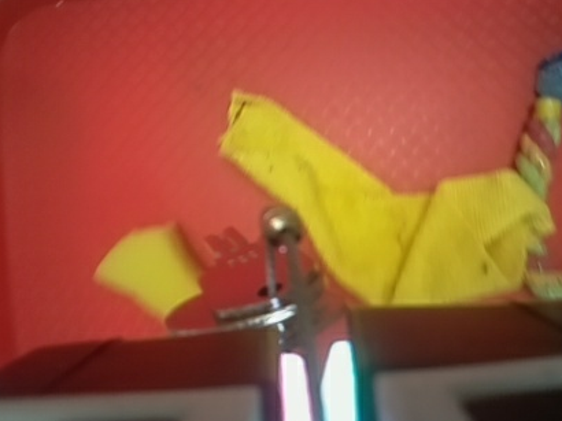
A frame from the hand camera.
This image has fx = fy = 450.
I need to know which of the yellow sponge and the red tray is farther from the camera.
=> red tray
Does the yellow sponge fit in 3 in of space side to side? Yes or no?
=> Yes
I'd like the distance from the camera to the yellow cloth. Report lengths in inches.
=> 8.8
